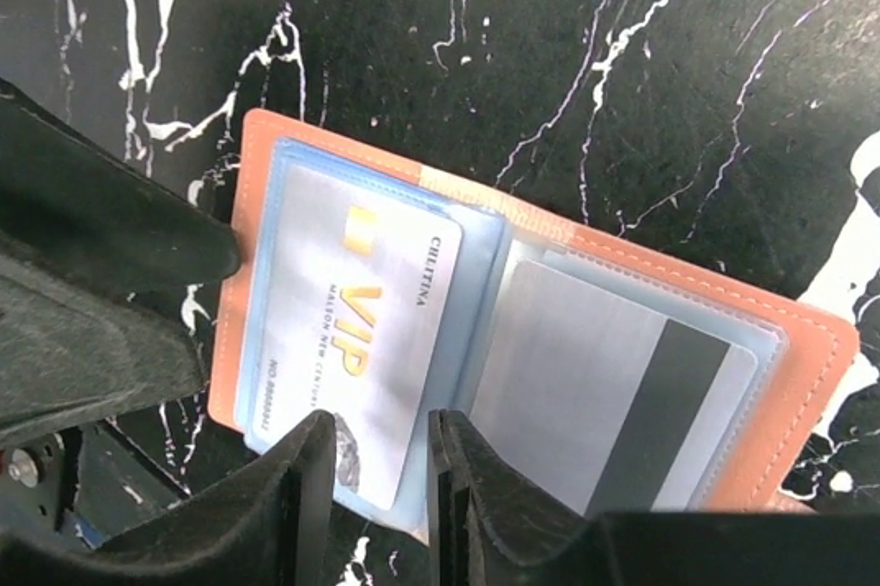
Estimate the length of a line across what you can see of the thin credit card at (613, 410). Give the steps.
Physical size ≈ 5.5 cm
Opposite edges: (487, 357), (720, 455)
Size in the image = √((720 − 487)² + (455 − 357)²) = 253 px
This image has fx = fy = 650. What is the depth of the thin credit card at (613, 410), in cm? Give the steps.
Distance = focal length × physical size / size in the image = 650 × 5.5 / 253 = 14.1 cm
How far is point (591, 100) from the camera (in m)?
0.14
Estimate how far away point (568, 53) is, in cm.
13.8
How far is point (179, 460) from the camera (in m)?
0.25
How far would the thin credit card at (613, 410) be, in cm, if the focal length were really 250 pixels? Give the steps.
Distance = focal length × physical size / size in the image = 250 × 5.5 / 253 = 5.4 cm
